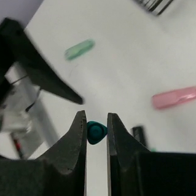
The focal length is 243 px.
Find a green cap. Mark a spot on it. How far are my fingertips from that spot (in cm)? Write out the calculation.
Where the fingertips would meet: pixel (96, 118), depth ~ 14.9 cm
Green cap: pixel (96, 132), depth ~ 12.2 cm
Ahead = object depth - fingertip depth = 12.2 - 14.9 = -2.7 cm
Right of the fingertips ~ 0.0 cm
Down from the fingertips ~ 0.3 cm
Distance = sqrt(ahead**2 + right**2 + down**2) = sqrt((-2.7)**2 + 0.0**2 + 0.3**2) = 2.7 cm
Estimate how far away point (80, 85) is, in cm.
56.3
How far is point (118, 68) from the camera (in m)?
0.50
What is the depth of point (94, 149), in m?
0.51
